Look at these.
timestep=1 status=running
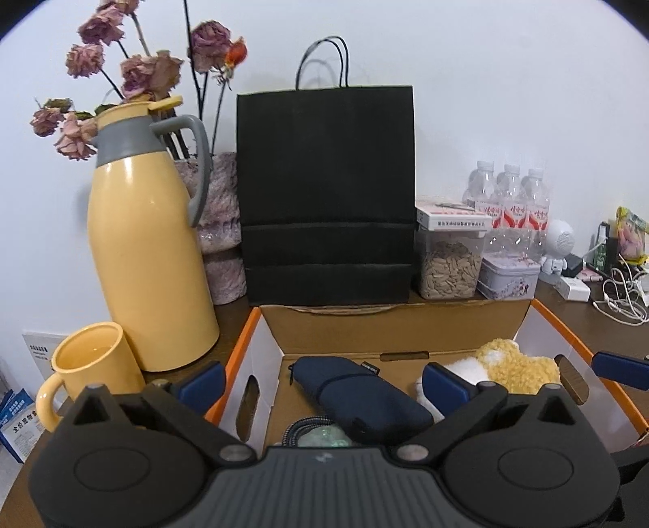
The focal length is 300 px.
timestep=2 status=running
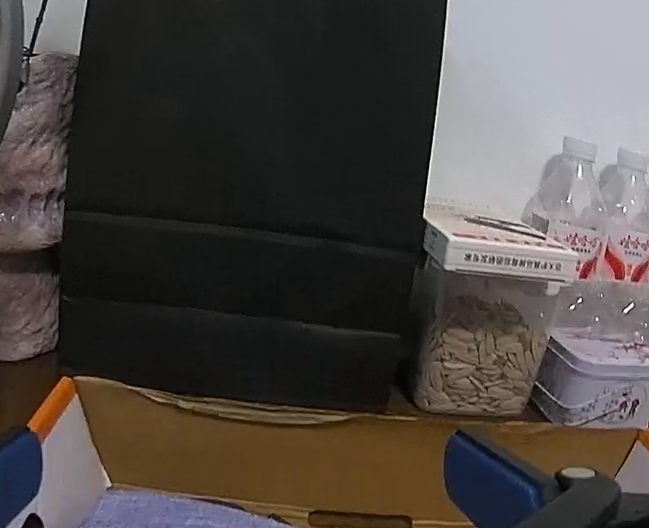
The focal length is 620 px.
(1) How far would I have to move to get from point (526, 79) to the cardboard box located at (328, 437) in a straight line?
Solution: 386 mm
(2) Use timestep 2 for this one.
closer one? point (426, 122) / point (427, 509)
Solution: Point (427, 509)
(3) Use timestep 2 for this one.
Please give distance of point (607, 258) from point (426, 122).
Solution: 240 mm
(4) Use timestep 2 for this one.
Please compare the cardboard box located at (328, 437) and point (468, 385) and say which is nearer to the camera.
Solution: The cardboard box located at (328, 437)
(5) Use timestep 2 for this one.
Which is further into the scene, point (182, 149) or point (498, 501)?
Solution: Point (182, 149)
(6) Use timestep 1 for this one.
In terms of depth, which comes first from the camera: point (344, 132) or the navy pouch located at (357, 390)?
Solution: The navy pouch located at (357, 390)
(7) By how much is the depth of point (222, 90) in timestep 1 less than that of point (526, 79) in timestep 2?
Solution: 110 mm
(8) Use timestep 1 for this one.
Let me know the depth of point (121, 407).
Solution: 76 mm
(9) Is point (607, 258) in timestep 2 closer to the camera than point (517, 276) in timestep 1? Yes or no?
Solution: No
